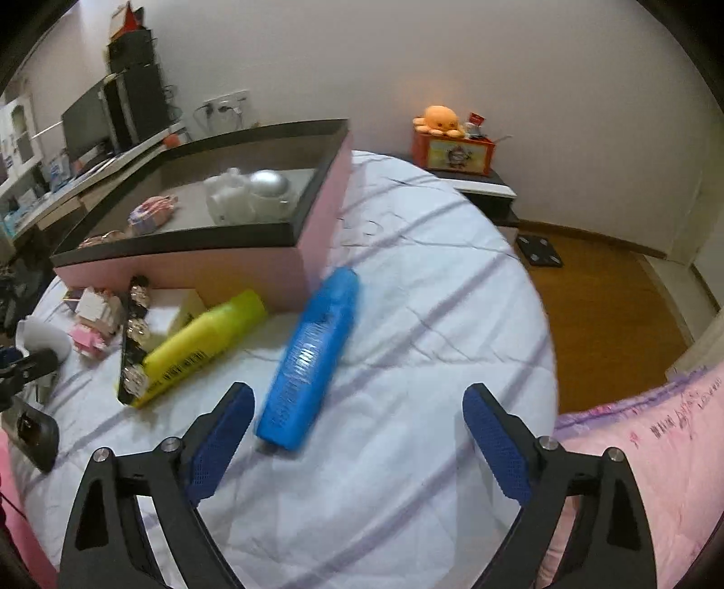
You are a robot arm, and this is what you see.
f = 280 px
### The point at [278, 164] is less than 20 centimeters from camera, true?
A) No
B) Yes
A

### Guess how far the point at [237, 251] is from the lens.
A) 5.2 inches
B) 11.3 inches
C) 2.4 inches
A

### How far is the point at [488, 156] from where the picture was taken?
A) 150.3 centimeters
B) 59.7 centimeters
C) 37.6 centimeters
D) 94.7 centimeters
D

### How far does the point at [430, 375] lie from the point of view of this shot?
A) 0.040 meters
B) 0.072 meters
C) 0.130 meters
C

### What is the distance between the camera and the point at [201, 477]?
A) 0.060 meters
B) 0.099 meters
A

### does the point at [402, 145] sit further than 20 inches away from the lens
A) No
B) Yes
B

